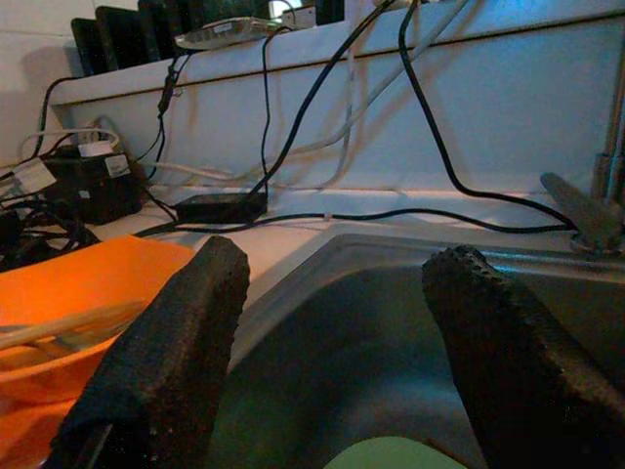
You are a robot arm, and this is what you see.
Prompt: What is the distance between the camera and the surface at 91,324 (cm)?
Response: 29.4 centimetres

Prompt: Is the surface at 234,309 less than 6 centimetres from the camera? (Y/N)
Response: N

Prompt: The surface at 229,161 is how far from the camera (cm)?
Response: 60.4 centimetres

Prompt: Compare the surface at 391,39 with the surface at 120,345: which one is closer to the camera?
Response: The surface at 120,345

Prompt: How distant is the surface at 120,345 from the surface at 229,161 (cm)?
Response: 56.6 centimetres

Prompt: What is the depth value of the surface at 558,261 (cm)?
Response: 34.3 centimetres

Prompt: For this image, determine the depth of the surface at 378,61. (Unit: cm)
Response: 42.8 centimetres

